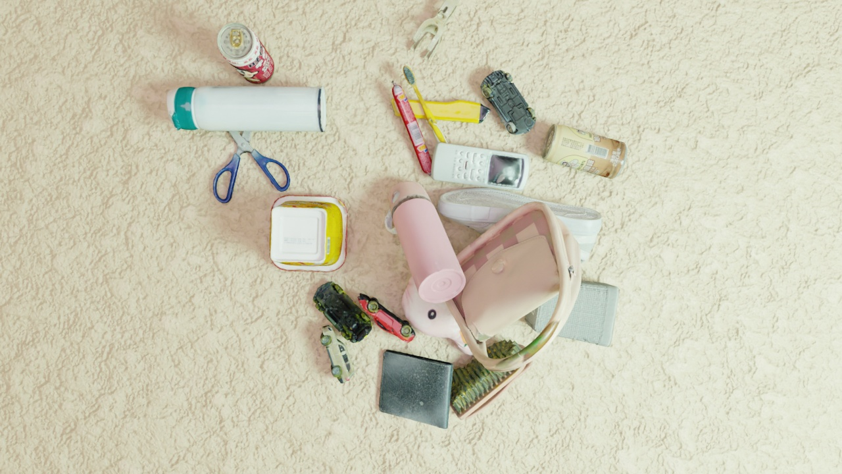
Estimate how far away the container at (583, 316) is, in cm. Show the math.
Edge pixels: (526, 315), (613, 333)
Physical size across the view ≈ 13.3 cm
Apparent size = √((613 − 526)² + (333 − 315)²) = 89 px
Focal length ≈ 600 px
Distance from the camera = focal length × physical size / apparent size = 600 × 13.3 / 89 = 89.7 cm
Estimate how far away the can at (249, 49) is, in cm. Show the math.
Edge pixels: (221, 28), (270, 77)
Physical size across the view ≈ 9.8 cm
Apparent size = √((270 − 221)² + (77 − 28)²) = 69 px
Distance from the camera = focal length × physical size / apparent size = 600 × 9.8 / 69 = 85.2 cm
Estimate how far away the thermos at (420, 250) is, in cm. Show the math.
Edge pixels: (396, 185), (451, 299)
Physical size across the view ≈ 17.9 cm
Apparent size = √((451 − 396)² + (299 − 185)²) = 127 px
Distance from the camera = focal length × physical size / apparent size = 600 × 17.9 / 127 = 84.6 cm
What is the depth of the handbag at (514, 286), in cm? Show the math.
Edge pixels: (461, 337), (577, 243)
Physical size across the view ≈ 19.1 cm
Apparent size = √((577 − 461)² + (337 − 243)²) = 149 px
Distance from the camera = focal length × physical size / apparent size = 600 × 19.1 / 149 = 76.9 cm
